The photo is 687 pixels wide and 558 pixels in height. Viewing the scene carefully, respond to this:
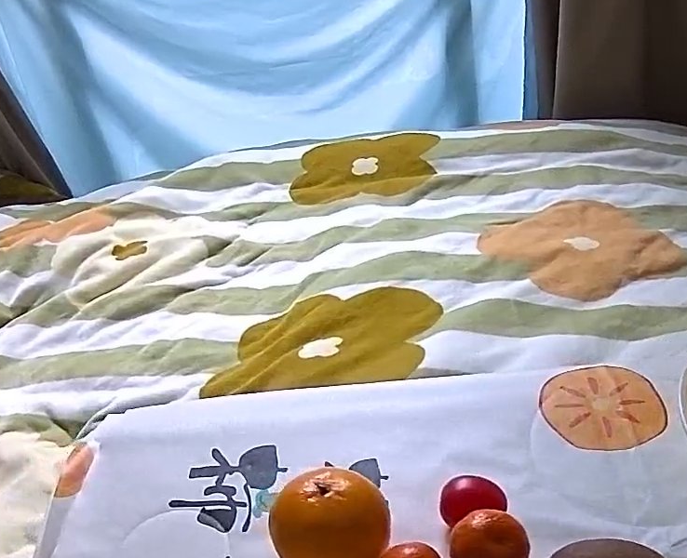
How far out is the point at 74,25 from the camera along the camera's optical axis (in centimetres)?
154.0

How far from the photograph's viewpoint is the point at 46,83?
1599 millimetres

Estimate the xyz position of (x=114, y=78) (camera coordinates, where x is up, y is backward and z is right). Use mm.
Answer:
(513, -1610, -559)

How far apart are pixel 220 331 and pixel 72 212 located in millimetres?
568

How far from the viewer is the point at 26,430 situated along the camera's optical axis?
0.80 meters

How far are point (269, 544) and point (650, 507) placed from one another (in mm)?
213

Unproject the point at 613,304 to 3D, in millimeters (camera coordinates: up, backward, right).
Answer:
(-24, -832, 340)

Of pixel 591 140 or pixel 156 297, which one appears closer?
pixel 156 297

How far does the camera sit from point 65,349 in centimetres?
94.1

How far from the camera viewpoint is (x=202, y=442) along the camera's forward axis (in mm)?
441

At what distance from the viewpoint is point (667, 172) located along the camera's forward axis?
113.9 centimetres

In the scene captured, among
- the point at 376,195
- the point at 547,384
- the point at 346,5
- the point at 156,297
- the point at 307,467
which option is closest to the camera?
the point at 307,467

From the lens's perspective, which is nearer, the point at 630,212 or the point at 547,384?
the point at 547,384

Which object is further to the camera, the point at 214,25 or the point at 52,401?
the point at 214,25

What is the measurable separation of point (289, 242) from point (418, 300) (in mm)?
304

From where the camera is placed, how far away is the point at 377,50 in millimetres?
1612

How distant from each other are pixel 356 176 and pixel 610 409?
2.967 ft

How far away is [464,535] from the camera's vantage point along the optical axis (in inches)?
12.19

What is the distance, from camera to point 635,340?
0.76m

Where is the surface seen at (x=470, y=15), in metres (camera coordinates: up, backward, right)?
(0.649, -1.579, 0.294)

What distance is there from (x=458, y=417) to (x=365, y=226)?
689 mm

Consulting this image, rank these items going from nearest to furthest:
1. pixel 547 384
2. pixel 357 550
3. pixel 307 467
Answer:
1. pixel 357 550
2. pixel 307 467
3. pixel 547 384

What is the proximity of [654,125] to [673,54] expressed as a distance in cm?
22.0
